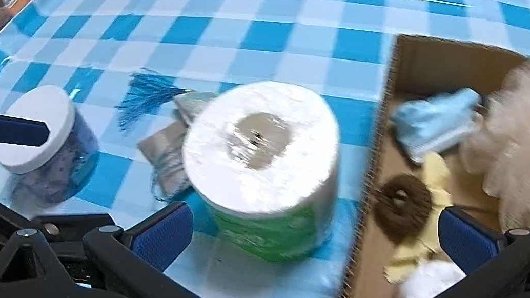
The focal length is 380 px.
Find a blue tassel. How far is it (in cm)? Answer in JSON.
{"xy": [161, 142], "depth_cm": 33.7}
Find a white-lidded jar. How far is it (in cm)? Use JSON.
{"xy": [58, 157], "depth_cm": 28.8}
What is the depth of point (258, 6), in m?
0.496
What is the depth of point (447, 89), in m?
0.354
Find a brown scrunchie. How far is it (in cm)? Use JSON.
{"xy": [405, 203], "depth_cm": 27.6}
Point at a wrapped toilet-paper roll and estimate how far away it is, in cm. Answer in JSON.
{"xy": [264, 157], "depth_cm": 22.8}
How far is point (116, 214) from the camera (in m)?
0.309
